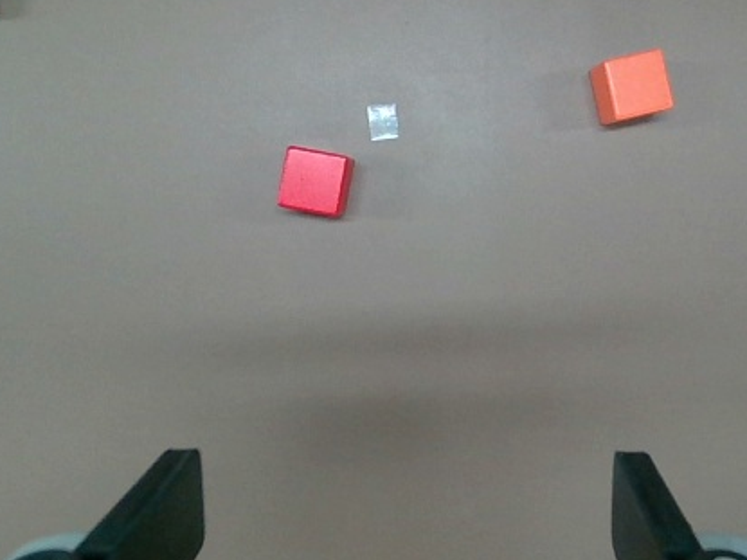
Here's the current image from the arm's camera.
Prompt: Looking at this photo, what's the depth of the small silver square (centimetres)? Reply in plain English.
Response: Estimated at 60.3 centimetres.

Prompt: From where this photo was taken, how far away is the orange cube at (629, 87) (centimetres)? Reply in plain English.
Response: That's 56.5 centimetres.

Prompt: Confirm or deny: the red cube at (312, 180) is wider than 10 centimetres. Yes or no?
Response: no

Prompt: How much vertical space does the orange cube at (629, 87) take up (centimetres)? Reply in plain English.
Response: It stands 4.8 centimetres high.

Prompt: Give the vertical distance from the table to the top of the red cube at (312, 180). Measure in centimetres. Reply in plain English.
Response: It reaches 4.9 centimetres.

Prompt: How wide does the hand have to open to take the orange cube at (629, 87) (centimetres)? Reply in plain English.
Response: It measures about 6.0 centimetres.

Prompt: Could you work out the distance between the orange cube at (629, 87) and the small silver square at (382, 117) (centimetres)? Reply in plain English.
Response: Somewhere around 20.8 centimetres.

